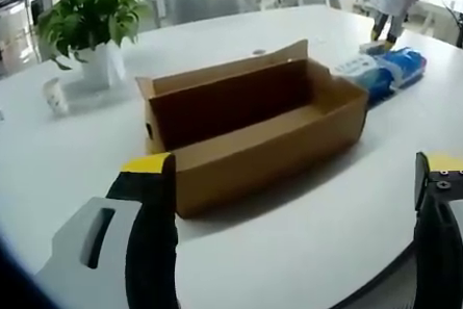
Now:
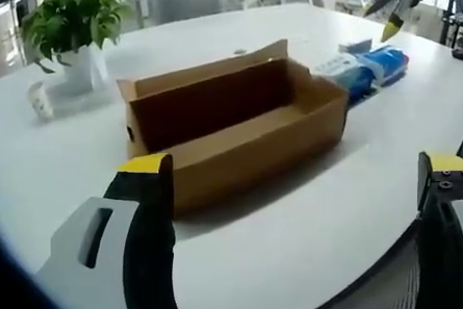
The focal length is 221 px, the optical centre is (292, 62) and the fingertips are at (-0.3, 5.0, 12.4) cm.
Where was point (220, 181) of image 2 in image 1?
[238, 179]
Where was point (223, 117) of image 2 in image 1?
[243, 115]
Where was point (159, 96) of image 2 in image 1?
[178, 94]
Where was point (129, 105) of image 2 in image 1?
[148, 102]
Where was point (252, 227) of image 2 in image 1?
[264, 228]
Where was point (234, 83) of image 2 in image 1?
[253, 83]
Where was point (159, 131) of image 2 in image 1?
[177, 129]
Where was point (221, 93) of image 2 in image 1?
[241, 91]
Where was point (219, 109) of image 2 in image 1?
[238, 108]
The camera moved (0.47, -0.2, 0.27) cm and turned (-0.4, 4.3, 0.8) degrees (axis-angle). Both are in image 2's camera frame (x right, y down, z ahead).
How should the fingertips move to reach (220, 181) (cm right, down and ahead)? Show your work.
In image 1: (238, 179)
Lens distortion: too large to triangulate
Depth by eye ≈ 20.9 cm
Right of the camera ≈ -7.9 cm
Down from the camera ≈ 13.2 cm
Offset = (right, down, depth) - fingertips = (-7.9, 13.2, 20.9) - (-0.3, 5.0, 12.4) = (-7.6, 8.2, 8.5) cm
Between the fingers? no
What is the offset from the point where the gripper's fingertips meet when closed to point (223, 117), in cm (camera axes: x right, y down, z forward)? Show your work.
In image 1: (243, 115)
Lens distortion: small
Without the rotation = (243, 115) rotated by (0.4, -4.3, -0.8) degrees = (226, 115)
Parallax in x = 226 - 223 = 3 px, too small to triangulate
Depth by eye ≈ 35.5 cm
Right of the camera ≈ -11.8 cm
Down from the camera ≈ 9.4 cm
Offset = (right, down, depth) - fingertips = (-11.8, 9.4, 35.5) - (-0.3, 5.0, 12.4) = (-11.5, 4.4, 23.1) cm
Between the fingers? no
